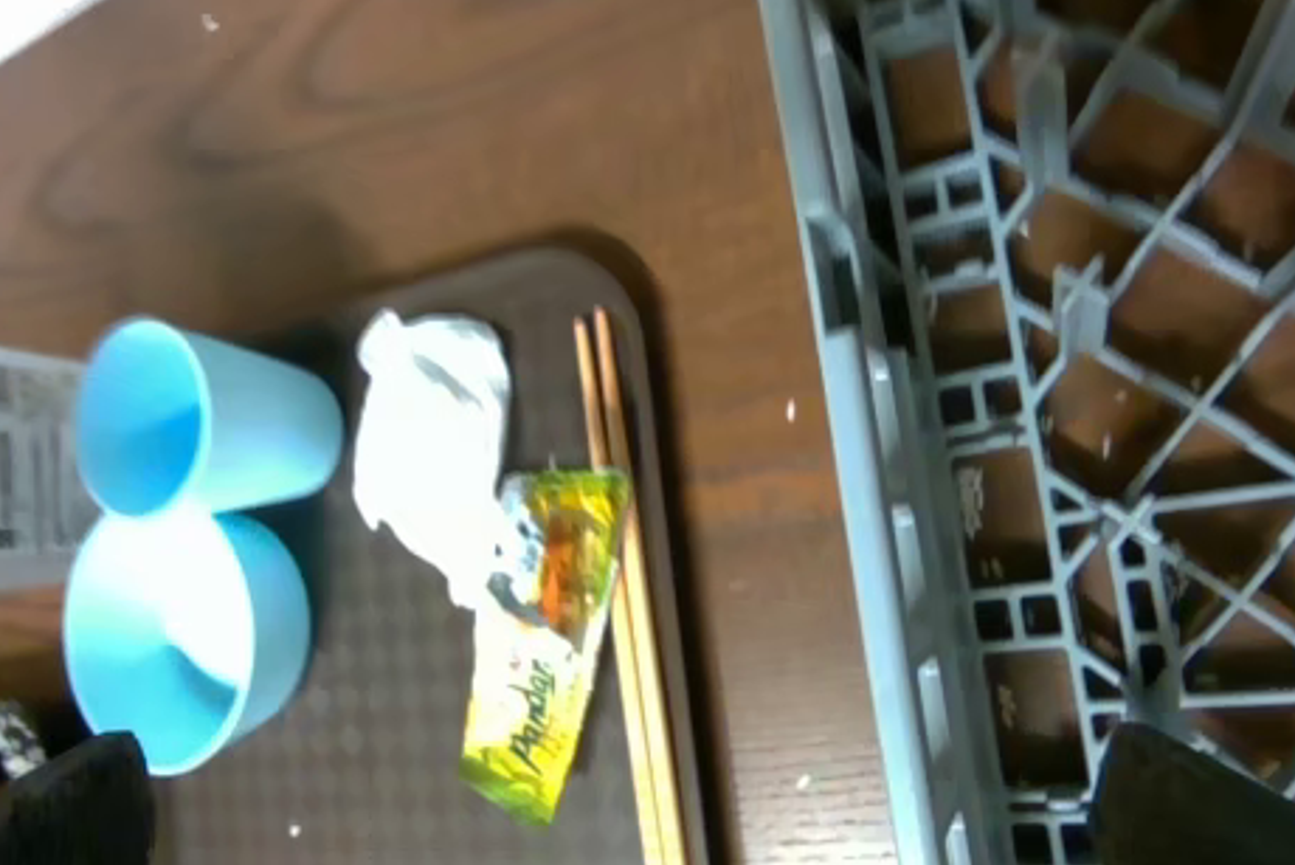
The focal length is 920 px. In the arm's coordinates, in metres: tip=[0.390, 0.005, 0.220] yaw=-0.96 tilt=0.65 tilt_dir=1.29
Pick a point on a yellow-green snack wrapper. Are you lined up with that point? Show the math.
Yellow-green snack wrapper: pixel (541, 626)
Going straight down, the gripper lands at: (871, 658)
Offset right in the picture ≈ -0.135 m
Offset up in the picture ≈ -0.007 m, ignoring height (the point only appears above the landing spot because of the viewpoint)
Picture right, in the arm's axes = (cos(yaw), sin(yaw)) = (cos(-0.96), sin(-0.96)) = (0.574, -0.819)
Picture up, in the arm's axes = (-sin(yaw), cos(yaw)) = (0.819, 0.574)
Move = offset right × picture right + offset up × picture up = -0.135 × (0.574, -0.819) + (-0.007) × (0.819, 0.574) = (-0.083, 0.107) m
Target = tip + move = (0.390, 0.005) + (-0.083, 0.107) = (0.307, 0.112) m
Length of the move = √((-0.083)² + 0.107²) = 0.135 m
Lined up (within 0.02 m)? 0.135 ≥ 0.02, so no
